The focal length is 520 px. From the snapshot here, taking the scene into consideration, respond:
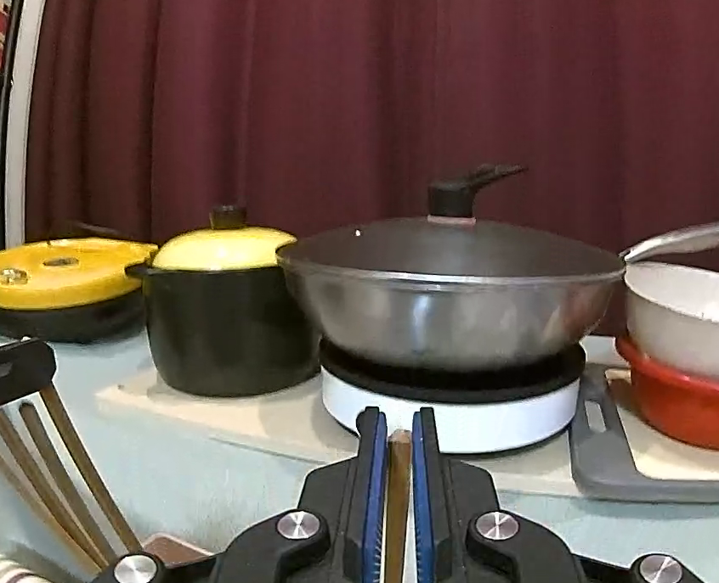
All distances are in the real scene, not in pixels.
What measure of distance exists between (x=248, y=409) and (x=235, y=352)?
0.204 ft

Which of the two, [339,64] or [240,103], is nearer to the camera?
[339,64]

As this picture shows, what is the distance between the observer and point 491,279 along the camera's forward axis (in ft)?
1.140

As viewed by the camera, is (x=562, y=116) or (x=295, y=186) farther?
(x=295, y=186)

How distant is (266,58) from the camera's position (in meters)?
0.896

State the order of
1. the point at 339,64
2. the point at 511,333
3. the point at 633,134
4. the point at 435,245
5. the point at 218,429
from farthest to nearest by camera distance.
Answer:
the point at 339,64 → the point at 633,134 → the point at 218,429 → the point at 435,245 → the point at 511,333

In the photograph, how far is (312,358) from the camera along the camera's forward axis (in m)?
0.611

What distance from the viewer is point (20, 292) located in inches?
23.08

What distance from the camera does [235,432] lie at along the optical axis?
1.601ft

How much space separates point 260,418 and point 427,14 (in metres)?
0.667

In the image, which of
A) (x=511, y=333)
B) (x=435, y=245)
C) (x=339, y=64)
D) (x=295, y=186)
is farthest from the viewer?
(x=295, y=186)

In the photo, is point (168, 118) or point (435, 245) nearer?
point (435, 245)

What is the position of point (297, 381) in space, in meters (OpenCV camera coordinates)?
(-0.071, 0.103, 0.595)

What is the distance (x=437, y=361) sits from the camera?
392mm

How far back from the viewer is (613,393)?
50.6cm

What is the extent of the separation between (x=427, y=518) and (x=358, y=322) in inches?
12.72

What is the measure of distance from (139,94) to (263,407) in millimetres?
796

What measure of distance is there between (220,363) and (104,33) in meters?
0.881

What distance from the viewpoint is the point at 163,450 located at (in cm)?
47.0

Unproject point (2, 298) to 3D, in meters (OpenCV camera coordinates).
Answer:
(-0.480, 0.008, 0.583)

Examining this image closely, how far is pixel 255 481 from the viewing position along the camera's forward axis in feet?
1.426

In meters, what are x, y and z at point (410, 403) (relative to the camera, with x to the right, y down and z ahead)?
(0.038, 0.086, 0.396)

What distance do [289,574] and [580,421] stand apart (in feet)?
1.456
